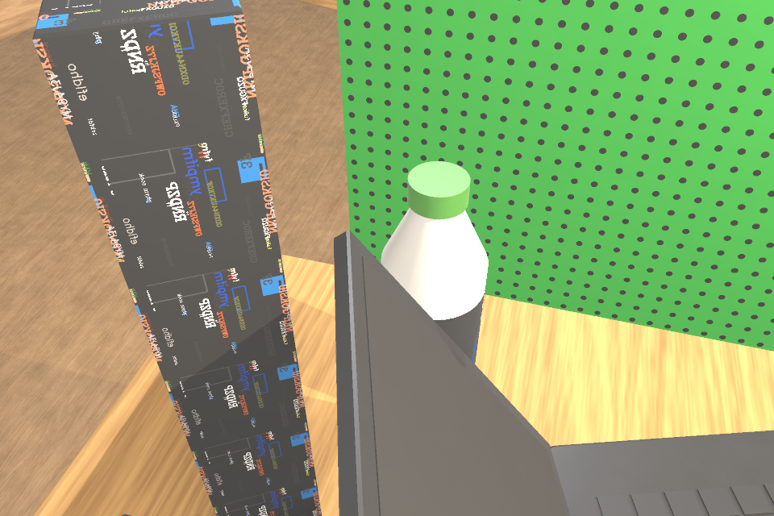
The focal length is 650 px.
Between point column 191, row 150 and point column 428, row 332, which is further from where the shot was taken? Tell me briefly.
Point column 428, row 332 is further away.

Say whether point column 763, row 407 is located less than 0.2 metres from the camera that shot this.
no

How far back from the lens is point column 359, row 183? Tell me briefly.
Looks like 0.857 metres.

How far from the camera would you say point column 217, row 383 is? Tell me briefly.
0.264 metres.

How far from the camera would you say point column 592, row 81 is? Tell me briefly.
Its depth is about 0.679 metres.

